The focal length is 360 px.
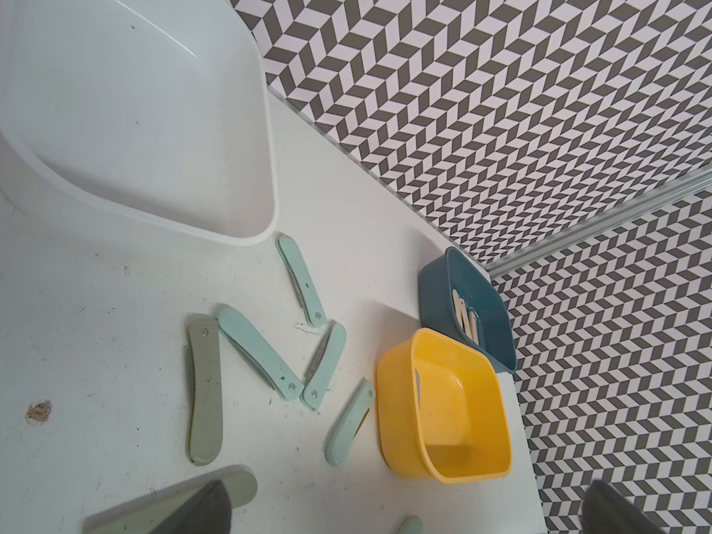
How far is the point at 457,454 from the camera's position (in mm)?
505

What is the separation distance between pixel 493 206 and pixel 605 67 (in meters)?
0.29

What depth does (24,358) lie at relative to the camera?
216mm

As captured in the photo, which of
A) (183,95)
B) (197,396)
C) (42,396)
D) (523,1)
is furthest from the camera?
(523,1)

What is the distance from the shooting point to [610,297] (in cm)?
77.2

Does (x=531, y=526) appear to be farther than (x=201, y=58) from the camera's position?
Yes

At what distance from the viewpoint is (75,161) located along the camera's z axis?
0.27m

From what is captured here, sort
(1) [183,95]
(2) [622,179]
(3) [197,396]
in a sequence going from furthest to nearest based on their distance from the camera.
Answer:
(2) [622,179] > (1) [183,95] > (3) [197,396]

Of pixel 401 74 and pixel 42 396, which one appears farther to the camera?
pixel 401 74

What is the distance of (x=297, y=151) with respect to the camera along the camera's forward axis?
0.48 metres

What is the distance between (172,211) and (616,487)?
905 mm

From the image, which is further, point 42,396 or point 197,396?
point 197,396

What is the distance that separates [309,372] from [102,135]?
250mm

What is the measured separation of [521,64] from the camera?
19.71 inches

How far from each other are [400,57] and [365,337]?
0.35 m

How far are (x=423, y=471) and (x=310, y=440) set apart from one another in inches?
4.80

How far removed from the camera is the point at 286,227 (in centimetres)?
41.4

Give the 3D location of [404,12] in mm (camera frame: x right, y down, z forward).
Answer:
(61, -284, 439)

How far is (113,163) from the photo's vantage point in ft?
0.96

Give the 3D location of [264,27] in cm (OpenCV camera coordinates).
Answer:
(-10.2, -26.0, 44.4)

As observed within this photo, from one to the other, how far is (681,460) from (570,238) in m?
0.48

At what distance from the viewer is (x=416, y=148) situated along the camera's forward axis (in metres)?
0.61

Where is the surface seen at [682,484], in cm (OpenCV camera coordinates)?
(62.2, 38.8, 59.7)
